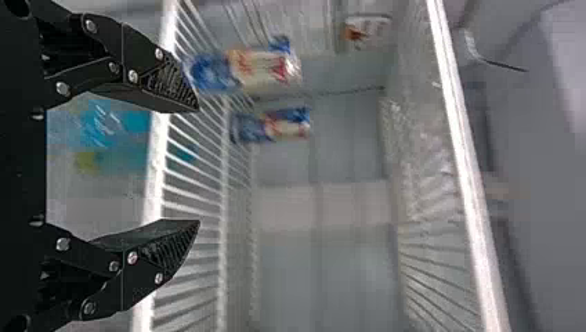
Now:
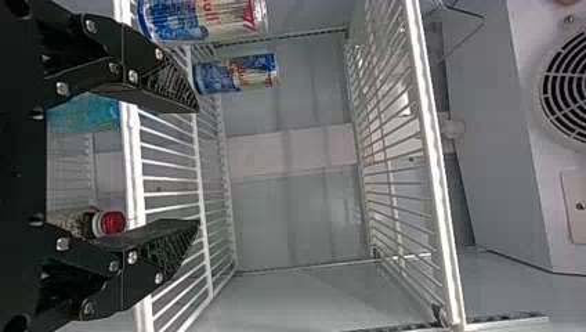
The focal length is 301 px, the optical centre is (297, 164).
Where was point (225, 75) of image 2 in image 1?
[260, 125]
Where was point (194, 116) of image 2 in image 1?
[224, 161]
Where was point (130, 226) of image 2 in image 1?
hidden
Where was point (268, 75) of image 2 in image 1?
[299, 126]
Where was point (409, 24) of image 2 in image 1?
[441, 74]
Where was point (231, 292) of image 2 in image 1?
out of view
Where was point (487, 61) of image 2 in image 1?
[536, 118]
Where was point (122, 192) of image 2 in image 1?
hidden
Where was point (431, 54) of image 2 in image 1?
[472, 109]
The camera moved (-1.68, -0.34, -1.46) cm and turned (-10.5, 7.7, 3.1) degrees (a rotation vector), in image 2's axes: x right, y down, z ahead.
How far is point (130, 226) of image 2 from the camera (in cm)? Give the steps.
Same point in image 1: hidden, so can't triangulate
Depth by eye ≈ 27.0 cm
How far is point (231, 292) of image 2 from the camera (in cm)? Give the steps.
Same point in image 1: out of view, so can't triangulate
Depth by eye ≈ 48.4 cm
